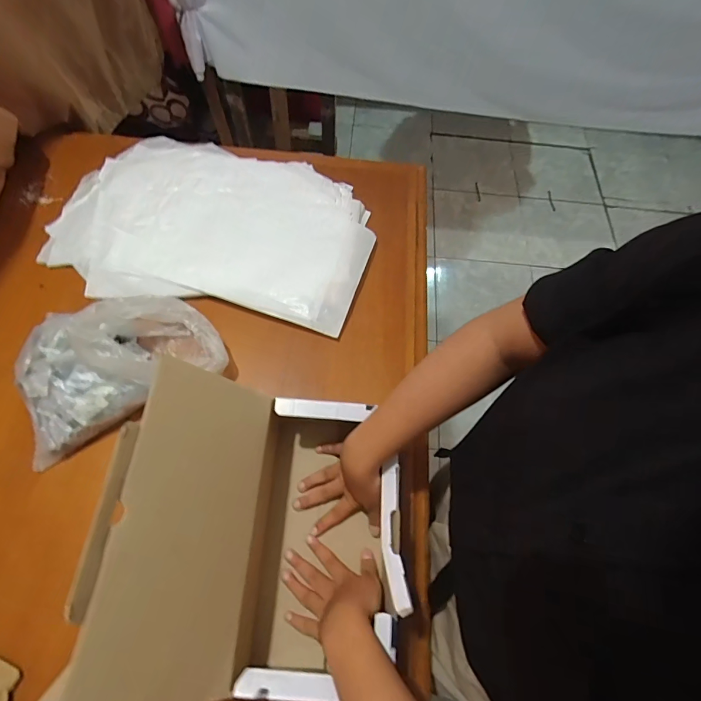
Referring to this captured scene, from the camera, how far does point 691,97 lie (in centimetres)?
105.9

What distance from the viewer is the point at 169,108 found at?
1641 mm

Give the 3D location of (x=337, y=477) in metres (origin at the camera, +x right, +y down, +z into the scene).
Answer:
(-0.017, 0.164, 0.514)

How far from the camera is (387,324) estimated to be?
0.642 m

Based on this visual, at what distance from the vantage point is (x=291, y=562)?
1.592ft

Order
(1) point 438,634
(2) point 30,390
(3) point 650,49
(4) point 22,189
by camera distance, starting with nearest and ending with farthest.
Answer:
(1) point 438,634 < (2) point 30,390 < (4) point 22,189 < (3) point 650,49

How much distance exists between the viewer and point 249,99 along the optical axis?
1.444 meters

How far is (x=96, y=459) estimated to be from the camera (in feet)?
1.737

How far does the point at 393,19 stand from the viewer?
823 millimetres

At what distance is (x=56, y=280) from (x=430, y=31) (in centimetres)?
87.5

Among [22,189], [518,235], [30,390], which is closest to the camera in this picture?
[30,390]

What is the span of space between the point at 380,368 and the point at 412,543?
0.244m

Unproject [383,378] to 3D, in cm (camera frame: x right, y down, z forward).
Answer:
(5.0, 4.3, 60.5)

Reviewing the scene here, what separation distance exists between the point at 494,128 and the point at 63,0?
6.081 feet

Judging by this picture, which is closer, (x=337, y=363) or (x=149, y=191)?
(x=337, y=363)

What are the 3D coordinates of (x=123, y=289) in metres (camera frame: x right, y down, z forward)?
(-0.353, -0.095, 0.618)

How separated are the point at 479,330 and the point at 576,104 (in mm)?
1058

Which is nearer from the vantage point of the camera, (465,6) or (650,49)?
(465,6)

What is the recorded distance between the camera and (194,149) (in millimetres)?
760

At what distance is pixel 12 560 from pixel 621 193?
8.468ft

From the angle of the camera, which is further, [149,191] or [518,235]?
[518,235]

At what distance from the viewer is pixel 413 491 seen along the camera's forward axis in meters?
0.531

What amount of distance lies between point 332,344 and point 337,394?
0.254ft
